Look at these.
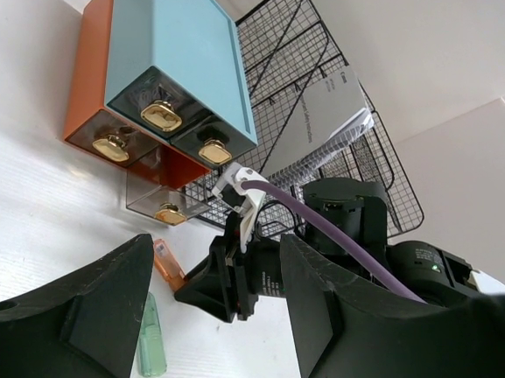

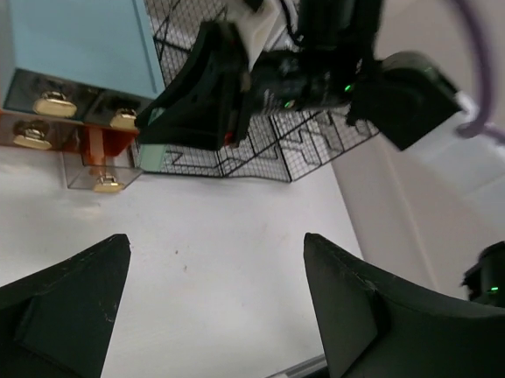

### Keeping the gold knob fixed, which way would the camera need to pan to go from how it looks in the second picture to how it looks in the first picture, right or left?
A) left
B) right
A) left

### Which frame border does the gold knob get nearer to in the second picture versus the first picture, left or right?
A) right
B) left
B) left

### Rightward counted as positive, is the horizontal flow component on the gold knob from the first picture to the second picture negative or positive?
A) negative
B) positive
A) negative

